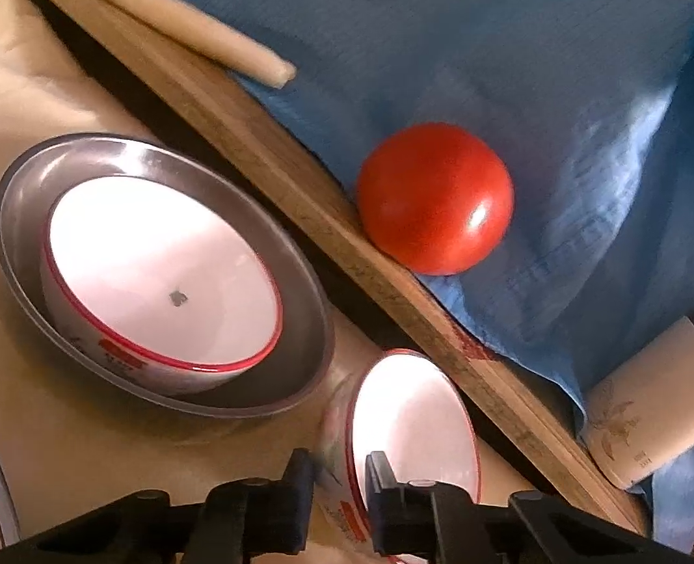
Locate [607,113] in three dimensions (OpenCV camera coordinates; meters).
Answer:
(0.121, -0.083, 0.196)

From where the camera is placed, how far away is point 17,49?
23.3 centimetres

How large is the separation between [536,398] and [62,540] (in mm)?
216

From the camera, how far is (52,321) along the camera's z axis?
113 millimetres

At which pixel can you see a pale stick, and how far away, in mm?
(151, 4), 221 mm

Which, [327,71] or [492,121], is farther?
[327,71]

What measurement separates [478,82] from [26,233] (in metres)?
0.21

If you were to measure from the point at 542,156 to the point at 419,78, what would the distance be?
0.246ft

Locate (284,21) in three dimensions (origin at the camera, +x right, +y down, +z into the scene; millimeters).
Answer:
(-35, -154, 255)

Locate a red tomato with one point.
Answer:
(436, 198)

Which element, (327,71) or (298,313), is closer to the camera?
(298,313)

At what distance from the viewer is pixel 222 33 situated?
0.23 meters

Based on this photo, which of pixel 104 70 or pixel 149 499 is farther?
pixel 104 70

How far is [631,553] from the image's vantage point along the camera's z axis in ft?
0.21

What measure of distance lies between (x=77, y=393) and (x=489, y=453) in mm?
198

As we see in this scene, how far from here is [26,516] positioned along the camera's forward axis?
97 millimetres

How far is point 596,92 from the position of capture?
0.640 ft

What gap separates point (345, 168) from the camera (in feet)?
0.80

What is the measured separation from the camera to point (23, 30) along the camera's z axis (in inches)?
9.16
